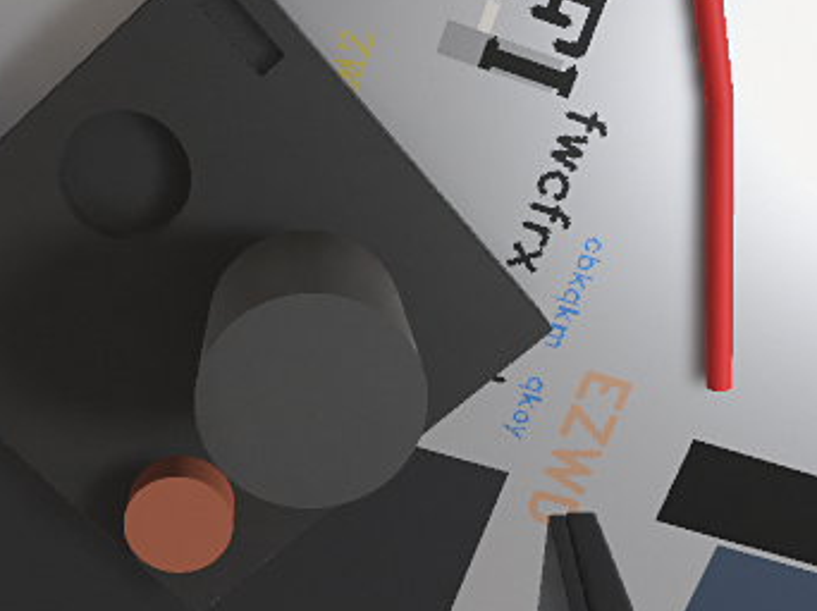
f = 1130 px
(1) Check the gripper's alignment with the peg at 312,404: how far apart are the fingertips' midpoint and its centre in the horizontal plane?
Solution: 1.6 cm.
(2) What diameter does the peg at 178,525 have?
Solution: 2.5 cm.
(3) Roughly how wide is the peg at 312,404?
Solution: 4.4 cm.
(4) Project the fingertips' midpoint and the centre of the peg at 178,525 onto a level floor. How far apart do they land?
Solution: 4.7 cm.
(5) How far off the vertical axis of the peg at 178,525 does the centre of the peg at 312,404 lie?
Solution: 5.3 cm.
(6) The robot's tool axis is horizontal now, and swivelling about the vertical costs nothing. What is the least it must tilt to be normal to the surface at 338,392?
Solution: 90°.
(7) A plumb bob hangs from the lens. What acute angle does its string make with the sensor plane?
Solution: 71°.
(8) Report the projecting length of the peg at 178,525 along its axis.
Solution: 1.1 cm.
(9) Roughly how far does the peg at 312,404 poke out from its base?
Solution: 4.6 cm.
